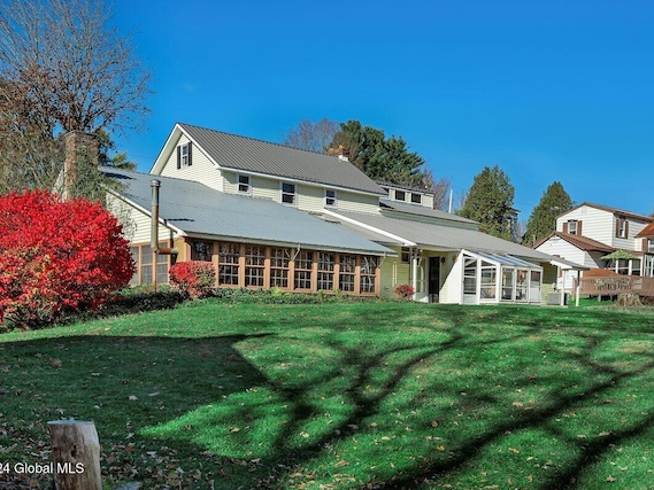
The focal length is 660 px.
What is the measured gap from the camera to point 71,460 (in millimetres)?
3763

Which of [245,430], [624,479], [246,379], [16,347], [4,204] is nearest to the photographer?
[624,479]

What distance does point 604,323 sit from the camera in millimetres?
16001

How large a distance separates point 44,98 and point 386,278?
18.5m

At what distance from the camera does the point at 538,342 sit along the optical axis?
1252cm

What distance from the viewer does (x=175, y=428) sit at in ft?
25.2

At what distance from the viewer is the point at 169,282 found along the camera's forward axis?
21.8 m

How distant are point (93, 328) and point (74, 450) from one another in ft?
38.4

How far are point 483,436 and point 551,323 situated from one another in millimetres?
9146

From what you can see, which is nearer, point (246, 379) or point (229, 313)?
point (246, 379)

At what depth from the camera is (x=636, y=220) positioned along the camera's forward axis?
49639 mm

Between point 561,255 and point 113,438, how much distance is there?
42.6m

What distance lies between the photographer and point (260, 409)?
27.8 feet

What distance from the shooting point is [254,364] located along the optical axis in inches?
428

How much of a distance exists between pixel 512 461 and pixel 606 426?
166cm

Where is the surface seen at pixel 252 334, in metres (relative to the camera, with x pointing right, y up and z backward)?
(-1.53, -1.84, -13.43)

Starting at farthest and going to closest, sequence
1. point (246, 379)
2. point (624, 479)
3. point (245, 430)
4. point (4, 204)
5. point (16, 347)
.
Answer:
1. point (4, 204)
2. point (16, 347)
3. point (246, 379)
4. point (245, 430)
5. point (624, 479)

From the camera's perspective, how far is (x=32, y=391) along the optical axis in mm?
8694

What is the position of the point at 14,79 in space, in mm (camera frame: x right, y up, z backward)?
(-14747, 7809, -31078)

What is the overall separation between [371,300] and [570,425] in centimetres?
1829

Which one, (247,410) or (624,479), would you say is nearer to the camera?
(624,479)

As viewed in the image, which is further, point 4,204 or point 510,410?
point 4,204

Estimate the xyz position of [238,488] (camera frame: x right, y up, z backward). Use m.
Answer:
(-0.82, -2.26, -6.09)
